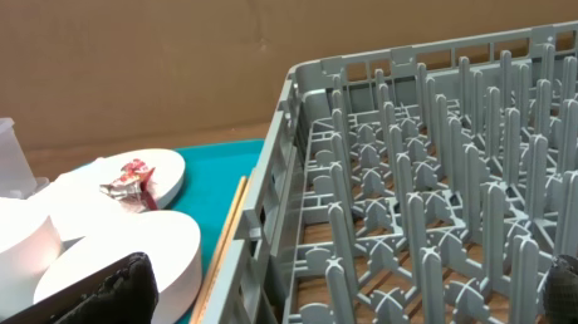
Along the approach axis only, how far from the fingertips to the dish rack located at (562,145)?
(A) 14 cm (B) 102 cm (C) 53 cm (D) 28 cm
D
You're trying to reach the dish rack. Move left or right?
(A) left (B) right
B
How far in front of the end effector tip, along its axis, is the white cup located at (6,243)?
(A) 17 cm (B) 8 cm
A
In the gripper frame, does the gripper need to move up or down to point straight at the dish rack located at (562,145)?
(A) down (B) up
A
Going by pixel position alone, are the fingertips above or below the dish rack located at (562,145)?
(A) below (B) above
A
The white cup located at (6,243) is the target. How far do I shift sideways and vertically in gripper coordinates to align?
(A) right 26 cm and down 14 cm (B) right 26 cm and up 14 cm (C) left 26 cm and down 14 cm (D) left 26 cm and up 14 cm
C
